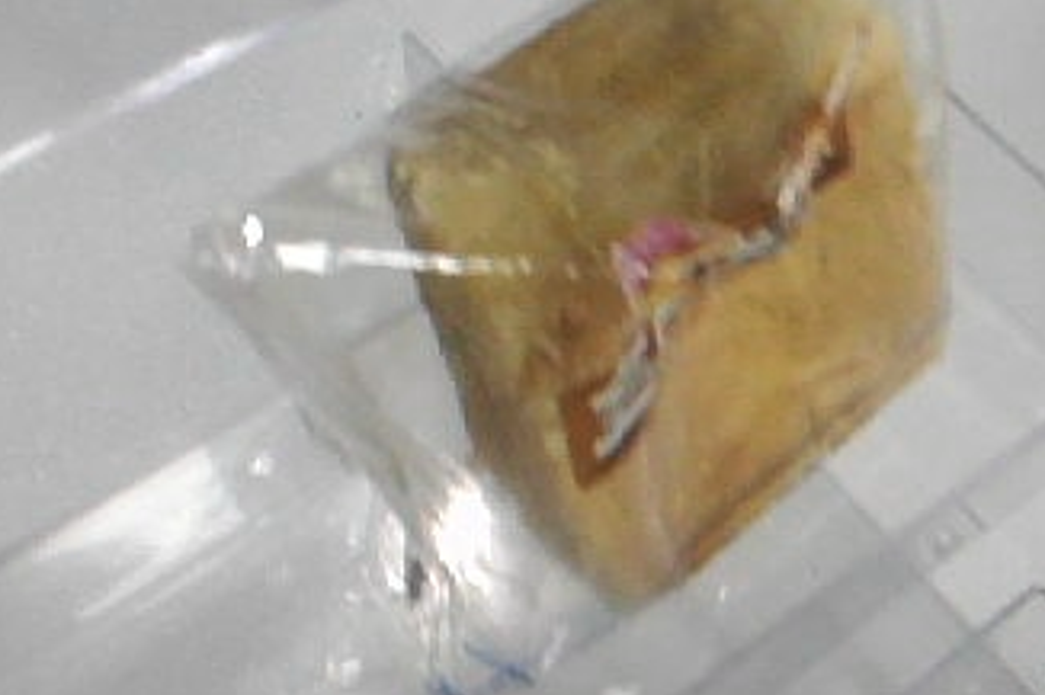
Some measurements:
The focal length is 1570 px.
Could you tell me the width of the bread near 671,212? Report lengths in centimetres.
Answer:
about 7.7 centimetres
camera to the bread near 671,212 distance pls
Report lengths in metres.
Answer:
about 0.193 metres
